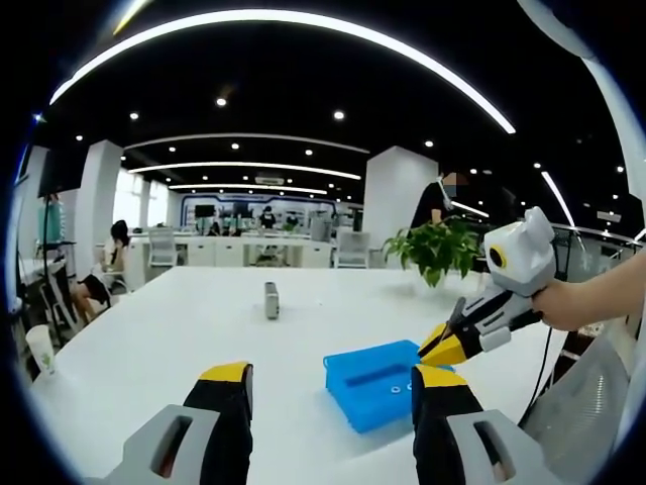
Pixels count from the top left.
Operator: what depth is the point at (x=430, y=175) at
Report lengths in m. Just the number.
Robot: 3.23
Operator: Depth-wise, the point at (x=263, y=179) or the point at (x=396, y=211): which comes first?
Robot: point at (x=396, y=211)
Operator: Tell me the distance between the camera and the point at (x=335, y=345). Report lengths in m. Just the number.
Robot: 0.42
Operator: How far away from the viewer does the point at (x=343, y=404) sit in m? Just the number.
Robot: 0.23
